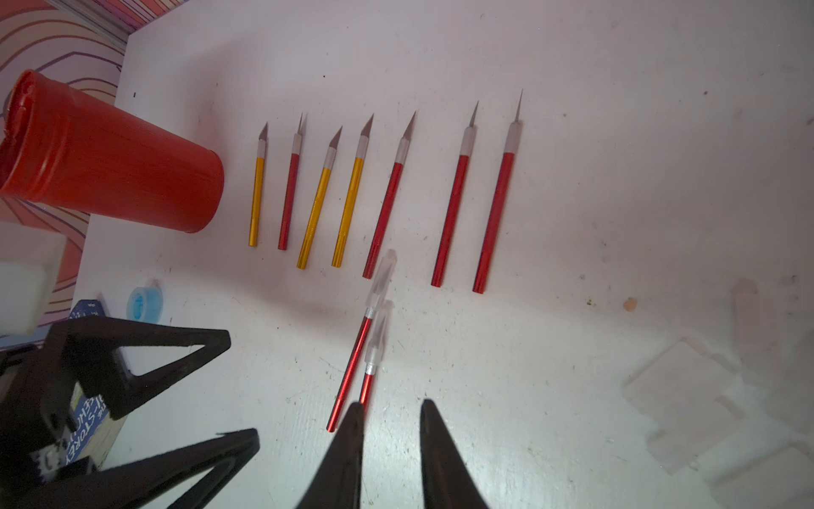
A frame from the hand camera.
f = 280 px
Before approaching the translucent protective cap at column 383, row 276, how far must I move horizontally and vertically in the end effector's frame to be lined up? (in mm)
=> left 10, then down 33
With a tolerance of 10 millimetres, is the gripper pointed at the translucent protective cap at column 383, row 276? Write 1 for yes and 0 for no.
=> 0
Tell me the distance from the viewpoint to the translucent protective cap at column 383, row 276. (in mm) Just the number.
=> 236
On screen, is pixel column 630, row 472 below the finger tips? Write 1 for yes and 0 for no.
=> 1
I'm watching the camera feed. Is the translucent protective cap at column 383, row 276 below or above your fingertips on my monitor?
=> above
